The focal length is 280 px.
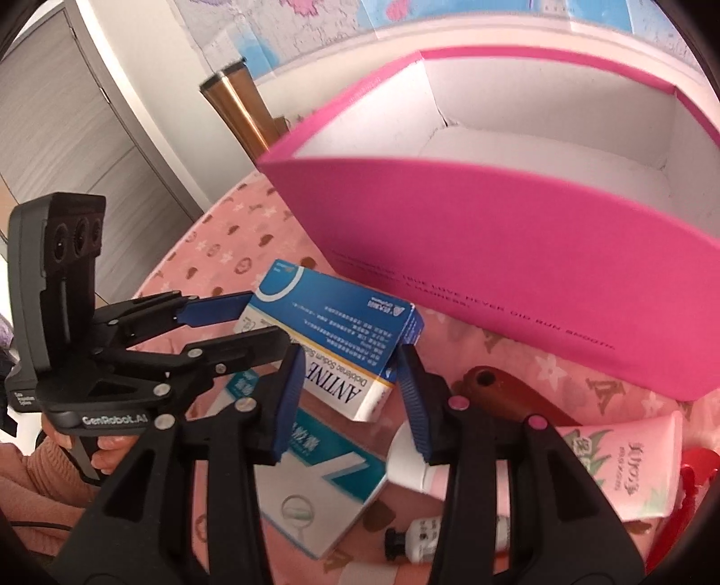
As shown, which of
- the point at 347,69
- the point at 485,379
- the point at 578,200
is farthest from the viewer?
the point at 347,69

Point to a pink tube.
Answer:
[621, 464]

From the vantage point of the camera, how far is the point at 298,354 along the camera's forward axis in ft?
0.350

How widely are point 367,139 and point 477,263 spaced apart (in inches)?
6.03

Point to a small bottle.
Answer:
(424, 539)

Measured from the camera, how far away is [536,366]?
11.7cm

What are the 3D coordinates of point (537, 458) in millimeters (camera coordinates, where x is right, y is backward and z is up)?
(49, -48, -46)

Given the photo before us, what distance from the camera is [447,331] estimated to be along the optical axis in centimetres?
15.1

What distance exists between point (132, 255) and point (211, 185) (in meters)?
0.530

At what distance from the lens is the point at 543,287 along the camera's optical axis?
0.086m

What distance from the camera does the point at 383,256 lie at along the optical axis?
14.3 centimetres

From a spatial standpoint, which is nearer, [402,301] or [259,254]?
[402,301]

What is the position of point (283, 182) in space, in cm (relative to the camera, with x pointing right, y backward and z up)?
(-3.5, -14.0, 5.4)

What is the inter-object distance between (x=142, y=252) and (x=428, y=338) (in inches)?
55.71

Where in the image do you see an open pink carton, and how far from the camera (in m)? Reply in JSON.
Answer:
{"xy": [495, 234], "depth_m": 0.083}

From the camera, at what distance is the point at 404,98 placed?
0.222m

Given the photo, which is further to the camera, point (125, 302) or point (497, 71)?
point (497, 71)

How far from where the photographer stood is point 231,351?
115 mm

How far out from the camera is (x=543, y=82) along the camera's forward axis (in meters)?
0.161

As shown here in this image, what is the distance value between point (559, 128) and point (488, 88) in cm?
8.6
